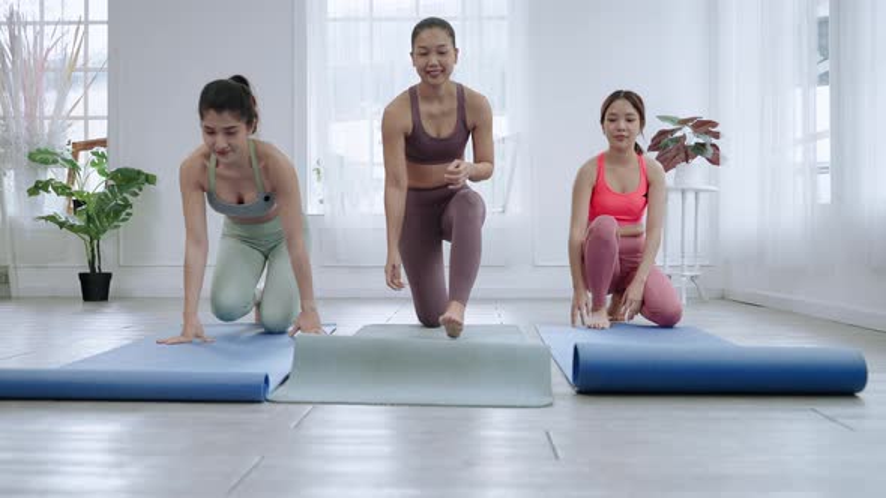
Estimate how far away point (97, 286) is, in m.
5.207
